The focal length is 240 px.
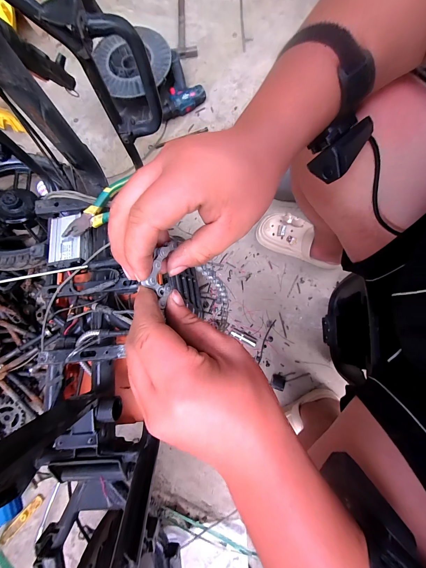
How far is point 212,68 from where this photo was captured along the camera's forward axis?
0.89 meters

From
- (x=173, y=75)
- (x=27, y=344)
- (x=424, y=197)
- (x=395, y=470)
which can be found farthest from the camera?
(x=173, y=75)

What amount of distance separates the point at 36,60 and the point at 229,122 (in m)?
0.59

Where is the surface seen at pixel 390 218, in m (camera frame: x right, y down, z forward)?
(0.228, -0.085, 0.302)

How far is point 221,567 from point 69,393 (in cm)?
60.9

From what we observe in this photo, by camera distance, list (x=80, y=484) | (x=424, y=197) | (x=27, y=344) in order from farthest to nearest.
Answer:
(x=27, y=344)
(x=80, y=484)
(x=424, y=197)

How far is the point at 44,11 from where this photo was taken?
0.812 ft

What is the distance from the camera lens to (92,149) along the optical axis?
0.82 m

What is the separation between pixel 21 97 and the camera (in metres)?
0.31

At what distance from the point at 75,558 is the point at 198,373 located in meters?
0.91

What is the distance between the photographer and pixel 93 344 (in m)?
0.42

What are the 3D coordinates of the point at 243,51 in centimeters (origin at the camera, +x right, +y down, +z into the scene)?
(12.2, -91.5, 92.6)

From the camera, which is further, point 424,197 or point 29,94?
point 29,94

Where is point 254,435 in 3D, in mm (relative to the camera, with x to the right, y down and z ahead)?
(24, 90, 139)

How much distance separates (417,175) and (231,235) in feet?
0.84

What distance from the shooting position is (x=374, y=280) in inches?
15.13

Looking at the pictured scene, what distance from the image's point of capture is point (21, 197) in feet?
2.31

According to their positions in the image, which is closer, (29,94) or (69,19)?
(69,19)

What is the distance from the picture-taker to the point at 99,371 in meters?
0.43

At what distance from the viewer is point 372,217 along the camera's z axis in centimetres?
30.6

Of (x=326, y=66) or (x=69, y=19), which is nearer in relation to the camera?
(x=326, y=66)

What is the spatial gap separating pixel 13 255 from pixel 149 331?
2.337ft

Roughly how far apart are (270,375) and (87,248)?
0.57 m
